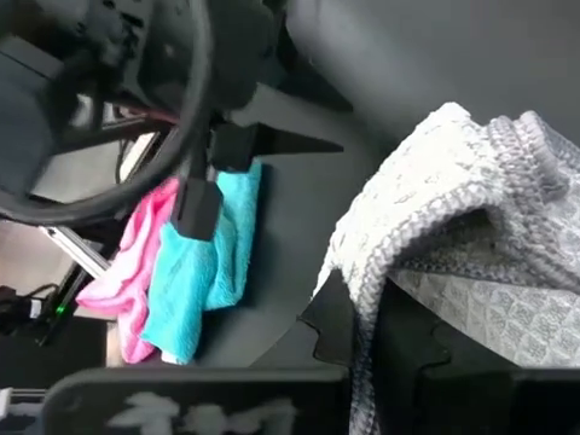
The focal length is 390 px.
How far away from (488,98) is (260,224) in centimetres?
21.1

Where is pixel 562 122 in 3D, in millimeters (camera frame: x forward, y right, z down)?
(190, 140, -49)

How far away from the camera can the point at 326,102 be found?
26.0cm

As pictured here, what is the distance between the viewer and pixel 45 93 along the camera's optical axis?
14.3 centimetres

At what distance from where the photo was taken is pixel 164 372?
3.5cm

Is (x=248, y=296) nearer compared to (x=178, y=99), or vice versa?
(x=178, y=99)

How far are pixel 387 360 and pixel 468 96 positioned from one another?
0.697 ft

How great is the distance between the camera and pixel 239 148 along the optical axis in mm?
223

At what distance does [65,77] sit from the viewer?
16.0cm

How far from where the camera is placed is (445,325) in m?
0.070

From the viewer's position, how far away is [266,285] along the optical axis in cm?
32.4

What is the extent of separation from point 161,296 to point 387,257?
34.6 centimetres

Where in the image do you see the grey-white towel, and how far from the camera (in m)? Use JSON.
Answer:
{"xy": [378, 280], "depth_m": 0.086}

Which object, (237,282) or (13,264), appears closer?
(237,282)

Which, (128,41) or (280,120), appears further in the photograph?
(280,120)

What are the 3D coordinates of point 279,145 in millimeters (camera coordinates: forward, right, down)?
(242, -6, -44)

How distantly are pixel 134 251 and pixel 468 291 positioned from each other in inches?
15.94

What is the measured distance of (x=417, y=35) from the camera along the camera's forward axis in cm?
28.5
